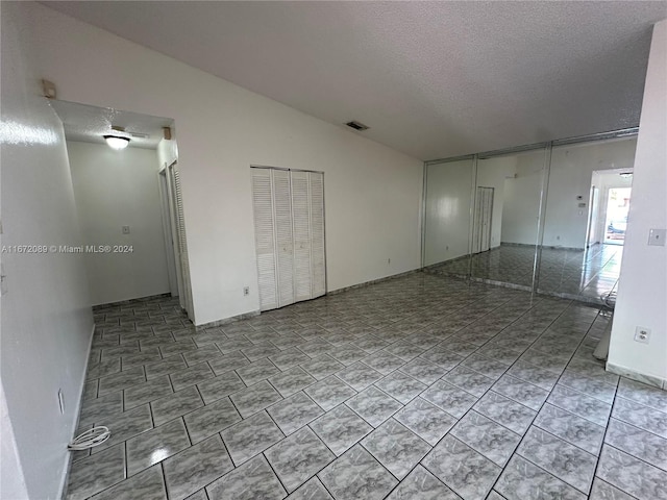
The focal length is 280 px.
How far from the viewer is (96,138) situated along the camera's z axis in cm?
386

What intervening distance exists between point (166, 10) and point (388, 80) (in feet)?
7.05

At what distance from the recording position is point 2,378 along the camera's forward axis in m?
1.00

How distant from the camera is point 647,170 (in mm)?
2160

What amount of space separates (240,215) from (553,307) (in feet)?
14.9

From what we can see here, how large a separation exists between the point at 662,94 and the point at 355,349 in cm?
322

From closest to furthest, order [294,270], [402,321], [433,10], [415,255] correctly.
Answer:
[433,10]
[402,321]
[294,270]
[415,255]

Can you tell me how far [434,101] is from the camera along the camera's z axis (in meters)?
3.51

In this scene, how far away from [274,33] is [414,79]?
149cm

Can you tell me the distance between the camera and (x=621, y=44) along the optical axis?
228cm

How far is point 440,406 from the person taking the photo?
211 centimetres

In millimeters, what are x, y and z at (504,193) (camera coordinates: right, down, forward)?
(5207, -1725, 8609)

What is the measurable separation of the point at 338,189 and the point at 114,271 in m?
3.80

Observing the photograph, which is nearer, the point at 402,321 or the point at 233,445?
the point at 233,445

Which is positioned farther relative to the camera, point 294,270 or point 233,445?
point 294,270

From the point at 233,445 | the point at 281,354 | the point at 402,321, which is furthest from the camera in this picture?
the point at 402,321

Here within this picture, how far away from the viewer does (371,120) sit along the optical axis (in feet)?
13.9

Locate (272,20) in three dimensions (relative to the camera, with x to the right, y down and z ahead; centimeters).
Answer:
(-52, -197, 243)

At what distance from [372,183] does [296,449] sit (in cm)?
439

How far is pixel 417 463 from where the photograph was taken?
1.65 metres

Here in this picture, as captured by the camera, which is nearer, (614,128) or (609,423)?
(609,423)

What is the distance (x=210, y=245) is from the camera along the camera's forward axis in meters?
3.50

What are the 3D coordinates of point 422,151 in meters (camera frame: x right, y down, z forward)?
(1.74, -1.92, 5.52)
